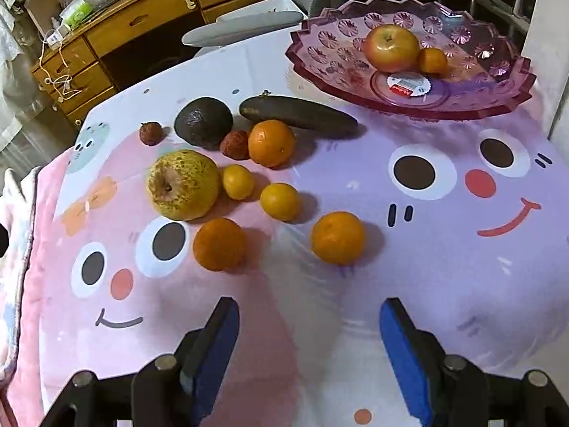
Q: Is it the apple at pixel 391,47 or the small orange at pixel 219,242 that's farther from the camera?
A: The apple
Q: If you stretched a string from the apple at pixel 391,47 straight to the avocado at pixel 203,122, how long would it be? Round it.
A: About 23 centimeters
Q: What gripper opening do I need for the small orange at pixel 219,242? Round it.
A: About 4 centimeters
